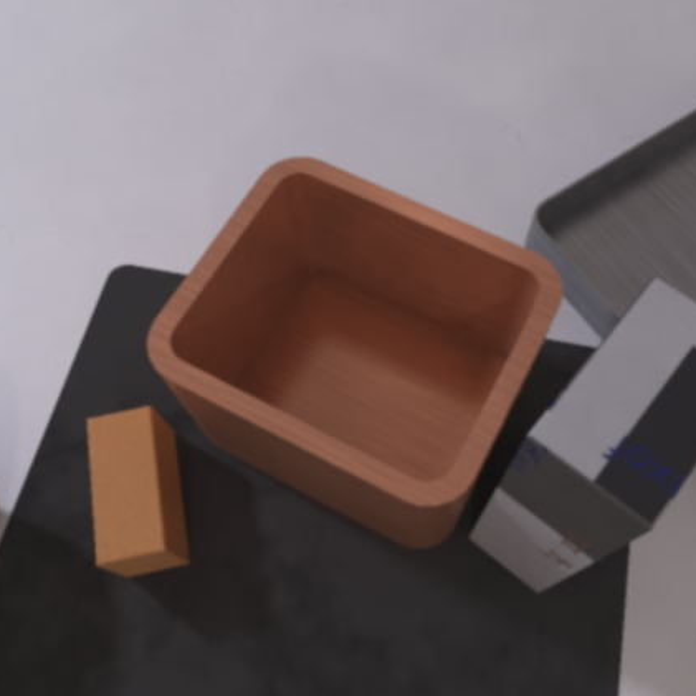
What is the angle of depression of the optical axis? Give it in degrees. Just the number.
64
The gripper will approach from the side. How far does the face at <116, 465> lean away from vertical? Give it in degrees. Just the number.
90
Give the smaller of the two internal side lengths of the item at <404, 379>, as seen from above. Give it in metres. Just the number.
0.099
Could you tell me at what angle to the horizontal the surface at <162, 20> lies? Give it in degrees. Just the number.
0
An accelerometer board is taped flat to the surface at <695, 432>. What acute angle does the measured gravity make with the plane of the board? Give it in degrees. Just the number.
90
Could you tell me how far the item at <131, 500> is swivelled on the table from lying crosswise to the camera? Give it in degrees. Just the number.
79
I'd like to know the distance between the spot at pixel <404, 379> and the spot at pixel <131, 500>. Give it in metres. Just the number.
0.140
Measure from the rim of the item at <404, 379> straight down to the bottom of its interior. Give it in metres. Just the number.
0.081
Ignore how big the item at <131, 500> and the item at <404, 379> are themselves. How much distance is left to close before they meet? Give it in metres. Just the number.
0.015
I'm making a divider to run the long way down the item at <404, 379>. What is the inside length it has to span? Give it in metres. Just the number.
0.121
